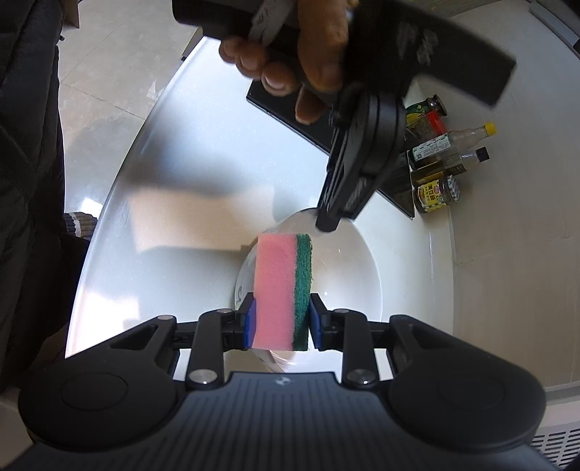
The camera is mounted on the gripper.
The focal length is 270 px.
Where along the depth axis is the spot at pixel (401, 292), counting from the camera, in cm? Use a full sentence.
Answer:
The camera is separated from the spot at pixel (401, 292) by 44 cm.
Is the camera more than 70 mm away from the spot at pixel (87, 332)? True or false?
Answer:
True
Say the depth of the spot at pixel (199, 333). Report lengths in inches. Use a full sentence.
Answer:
Relative to the camera, the spot at pixel (199, 333) sits at a depth of 3 in.
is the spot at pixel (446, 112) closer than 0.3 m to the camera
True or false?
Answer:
False
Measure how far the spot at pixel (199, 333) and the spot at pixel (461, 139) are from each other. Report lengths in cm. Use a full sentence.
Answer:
A string stretched from the spot at pixel (199, 333) to the spot at pixel (461, 139) would measure 62 cm.
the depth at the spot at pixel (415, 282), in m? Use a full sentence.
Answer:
The distance between the lens and the spot at pixel (415, 282) is 0.48 m.
